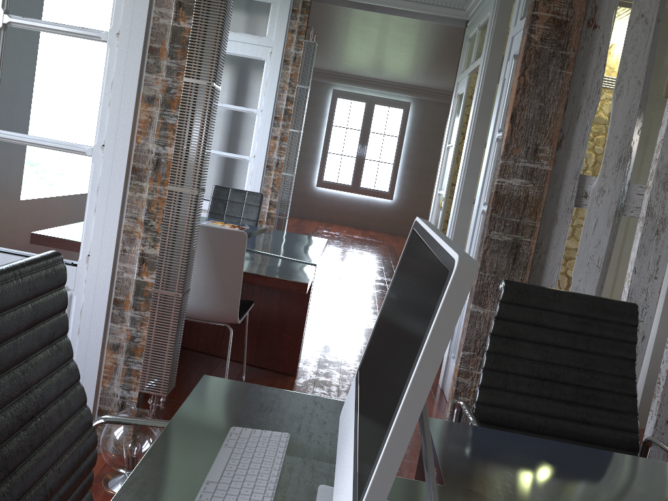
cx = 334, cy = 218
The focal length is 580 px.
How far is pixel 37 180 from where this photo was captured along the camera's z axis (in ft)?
7.29

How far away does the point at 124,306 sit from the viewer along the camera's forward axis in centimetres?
221

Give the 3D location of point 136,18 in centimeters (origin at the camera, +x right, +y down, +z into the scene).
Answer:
(-73, -73, 212)

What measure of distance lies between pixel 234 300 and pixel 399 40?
590 cm

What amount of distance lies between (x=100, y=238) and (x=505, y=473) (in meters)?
1.68

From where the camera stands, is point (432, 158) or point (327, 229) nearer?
point (327, 229)

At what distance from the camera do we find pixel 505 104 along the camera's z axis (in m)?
3.35

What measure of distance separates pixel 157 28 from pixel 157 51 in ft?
0.27

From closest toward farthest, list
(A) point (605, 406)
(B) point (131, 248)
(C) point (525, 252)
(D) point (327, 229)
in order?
(A) point (605, 406) < (C) point (525, 252) < (B) point (131, 248) < (D) point (327, 229)

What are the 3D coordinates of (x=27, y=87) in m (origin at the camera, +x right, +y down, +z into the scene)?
(-1.16, -0.50, 2.19)

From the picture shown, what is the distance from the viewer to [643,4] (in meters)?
1.98

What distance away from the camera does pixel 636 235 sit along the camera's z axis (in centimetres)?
206

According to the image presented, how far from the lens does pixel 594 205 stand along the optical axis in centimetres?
205

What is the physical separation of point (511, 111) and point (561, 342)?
79 cm

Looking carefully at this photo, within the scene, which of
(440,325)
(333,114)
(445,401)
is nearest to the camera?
(440,325)

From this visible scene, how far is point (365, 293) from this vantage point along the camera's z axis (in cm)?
592

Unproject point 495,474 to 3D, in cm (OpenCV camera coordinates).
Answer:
(32, 51, 115)

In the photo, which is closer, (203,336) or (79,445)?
(79,445)

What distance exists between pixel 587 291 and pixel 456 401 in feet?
2.01

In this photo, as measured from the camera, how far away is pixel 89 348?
2248 mm

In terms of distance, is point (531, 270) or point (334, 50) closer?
point (531, 270)

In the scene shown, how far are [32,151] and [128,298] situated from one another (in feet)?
2.20

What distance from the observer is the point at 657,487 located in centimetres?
122
